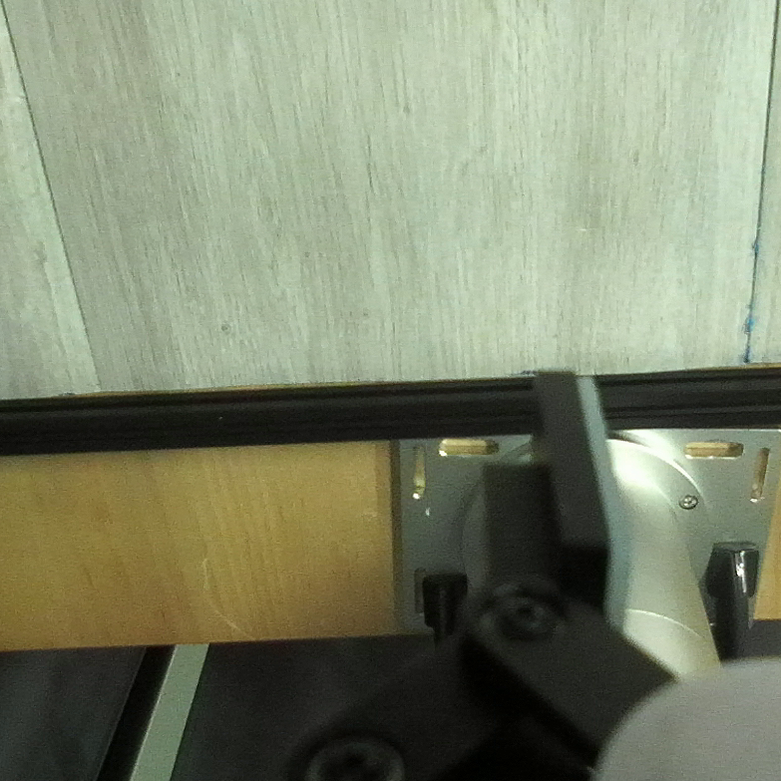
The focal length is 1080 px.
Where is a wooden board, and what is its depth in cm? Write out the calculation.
Position in the image: (396, 90)
Edge pixels: (40, 136), (762, 136)
Size in the image = 762 - 40 = 722 px
Real size ≈ 30.4 cm
Depth = focal length × real size / size in the image = 1080 × 30.4 / 722 = 45.5 cm
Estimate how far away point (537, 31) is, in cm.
43.2
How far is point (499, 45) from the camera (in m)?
0.435
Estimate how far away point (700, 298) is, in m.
0.488
